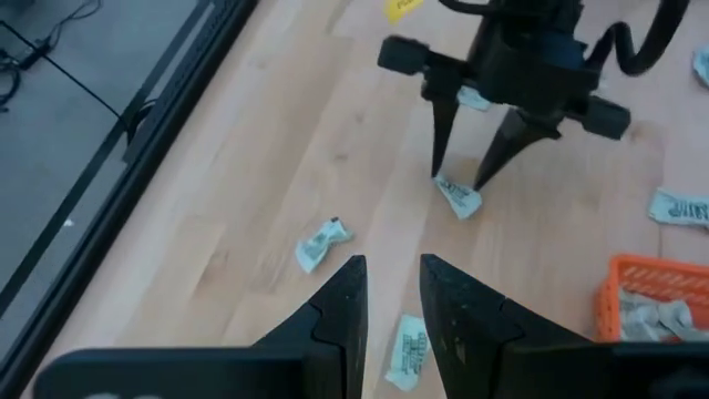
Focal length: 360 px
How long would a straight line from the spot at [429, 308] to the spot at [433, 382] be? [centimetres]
21.9 centimetres.

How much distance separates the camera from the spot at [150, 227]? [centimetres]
37.5 centimetres.

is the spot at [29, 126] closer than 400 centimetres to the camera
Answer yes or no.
Yes.

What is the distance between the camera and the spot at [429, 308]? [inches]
3.8 inches.

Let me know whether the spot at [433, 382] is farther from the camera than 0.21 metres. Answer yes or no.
Yes.

